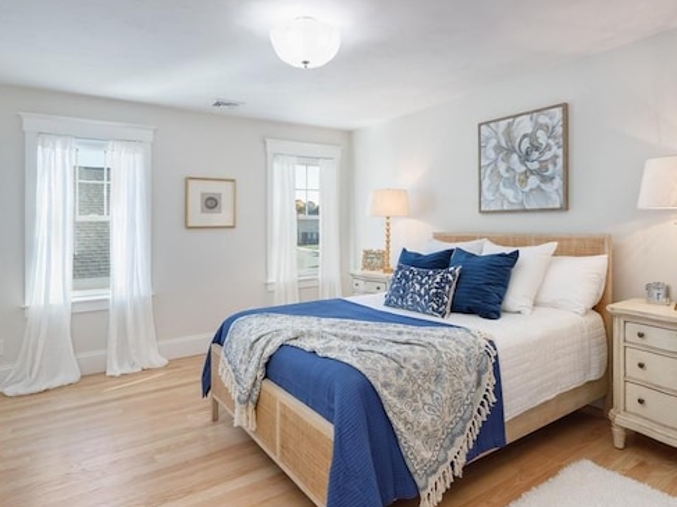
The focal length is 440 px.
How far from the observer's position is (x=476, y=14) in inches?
95.2

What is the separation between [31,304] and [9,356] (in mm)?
449

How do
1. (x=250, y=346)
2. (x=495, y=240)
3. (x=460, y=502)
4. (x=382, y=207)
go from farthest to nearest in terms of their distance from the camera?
(x=382, y=207) > (x=495, y=240) > (x=250, y=346) > (x=460, y=502)

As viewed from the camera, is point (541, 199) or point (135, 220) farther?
point (135, 220)

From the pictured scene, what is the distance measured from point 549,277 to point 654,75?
53.9 inches

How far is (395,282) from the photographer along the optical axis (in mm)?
3112

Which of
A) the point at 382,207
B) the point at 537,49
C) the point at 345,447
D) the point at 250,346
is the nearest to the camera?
the point at 345,447

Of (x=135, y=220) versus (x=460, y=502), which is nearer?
(x=460, y=502)

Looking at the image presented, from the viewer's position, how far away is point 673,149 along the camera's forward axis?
269 cm

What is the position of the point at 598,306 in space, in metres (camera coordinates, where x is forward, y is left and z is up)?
(2.93, -1.72, -0.35)

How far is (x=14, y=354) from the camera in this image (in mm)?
3562

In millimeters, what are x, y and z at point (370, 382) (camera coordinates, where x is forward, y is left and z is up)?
(1733, -126, -511)

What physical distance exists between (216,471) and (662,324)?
245 cm

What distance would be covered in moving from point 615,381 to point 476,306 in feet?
2.86

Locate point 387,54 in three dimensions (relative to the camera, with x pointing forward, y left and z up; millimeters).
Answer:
(2963, -320, 1306)

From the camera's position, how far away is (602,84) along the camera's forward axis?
3001 millimetres

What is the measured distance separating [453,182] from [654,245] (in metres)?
1.70

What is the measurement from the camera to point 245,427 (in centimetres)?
235

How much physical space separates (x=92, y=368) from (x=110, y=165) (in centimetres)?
179

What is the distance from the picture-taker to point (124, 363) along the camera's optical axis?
3.93m

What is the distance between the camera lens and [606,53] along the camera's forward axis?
297 cm

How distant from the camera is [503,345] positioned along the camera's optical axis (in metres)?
2.23

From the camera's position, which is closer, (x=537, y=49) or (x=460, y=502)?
(x=460, y=502)
